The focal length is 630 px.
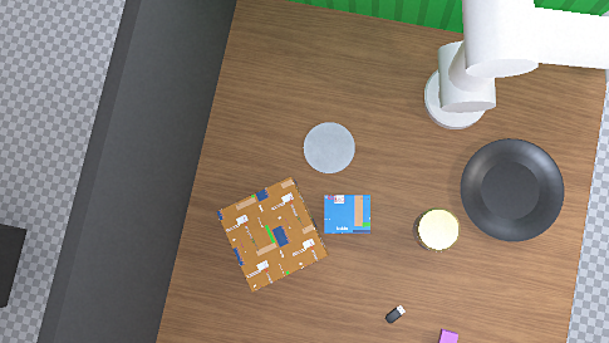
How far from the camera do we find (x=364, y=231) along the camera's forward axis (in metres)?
1.137

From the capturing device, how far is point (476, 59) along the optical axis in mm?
762

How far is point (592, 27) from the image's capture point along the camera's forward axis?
79.4 centimetres

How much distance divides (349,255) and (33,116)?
139.8 cm

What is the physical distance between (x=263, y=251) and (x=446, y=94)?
413 millimetres

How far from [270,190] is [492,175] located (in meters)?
0.408

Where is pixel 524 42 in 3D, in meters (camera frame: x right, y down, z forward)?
(0.266, -0.157, 0.745)

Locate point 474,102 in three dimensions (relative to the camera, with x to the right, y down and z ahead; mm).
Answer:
(267, -109, 980)

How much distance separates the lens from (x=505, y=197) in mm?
1142

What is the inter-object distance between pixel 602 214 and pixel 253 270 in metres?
1.278

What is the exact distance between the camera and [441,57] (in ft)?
3.322

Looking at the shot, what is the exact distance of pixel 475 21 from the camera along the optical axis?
2.515ft

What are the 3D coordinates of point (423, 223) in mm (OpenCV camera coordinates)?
(200, 86, 1049)

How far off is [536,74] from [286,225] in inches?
21.52

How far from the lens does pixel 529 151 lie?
3.726 feet

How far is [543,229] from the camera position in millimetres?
1114

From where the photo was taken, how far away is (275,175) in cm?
119.7
